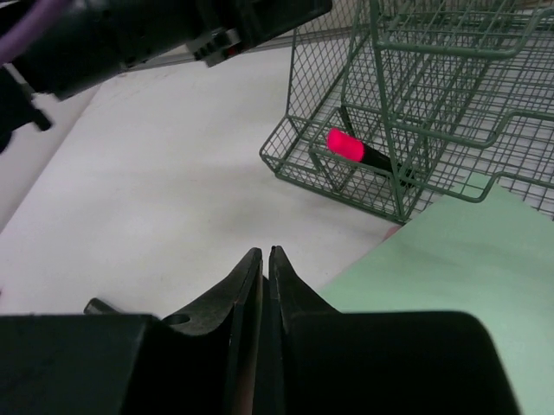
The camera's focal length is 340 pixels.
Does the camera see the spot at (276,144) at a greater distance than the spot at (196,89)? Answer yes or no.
no
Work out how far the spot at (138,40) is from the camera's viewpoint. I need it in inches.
around 8.4 inches
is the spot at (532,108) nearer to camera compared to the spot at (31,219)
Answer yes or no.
yes
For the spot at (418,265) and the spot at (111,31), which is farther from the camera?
the spot at (418,265)
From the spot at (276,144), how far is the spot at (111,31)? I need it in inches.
around 11.0 inches
